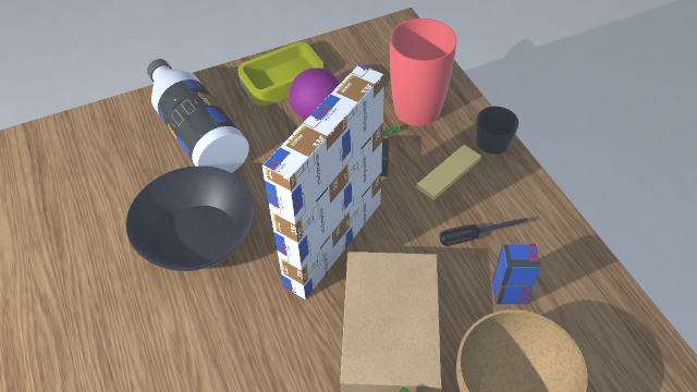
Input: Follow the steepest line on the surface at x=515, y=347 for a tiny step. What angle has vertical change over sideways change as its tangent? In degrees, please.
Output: ~52°
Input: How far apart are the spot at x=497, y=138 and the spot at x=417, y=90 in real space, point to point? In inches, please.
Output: ~4.3 in
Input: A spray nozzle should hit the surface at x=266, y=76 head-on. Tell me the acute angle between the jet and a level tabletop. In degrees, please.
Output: ~88°
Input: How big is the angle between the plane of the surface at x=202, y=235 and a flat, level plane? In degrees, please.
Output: ~0°
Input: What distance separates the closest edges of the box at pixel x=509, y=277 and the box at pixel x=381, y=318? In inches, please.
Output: ~2.4 in
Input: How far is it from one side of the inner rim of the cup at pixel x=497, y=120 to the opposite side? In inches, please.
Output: ~1.9 in
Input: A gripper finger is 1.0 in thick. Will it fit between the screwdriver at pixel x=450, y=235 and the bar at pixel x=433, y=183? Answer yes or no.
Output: yes
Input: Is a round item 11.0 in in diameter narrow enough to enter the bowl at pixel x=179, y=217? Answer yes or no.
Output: no
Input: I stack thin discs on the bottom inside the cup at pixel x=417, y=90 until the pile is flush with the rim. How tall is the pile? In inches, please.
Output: ~4.4 in
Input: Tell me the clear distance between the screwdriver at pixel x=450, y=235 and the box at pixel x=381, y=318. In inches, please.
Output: ~1.5 in
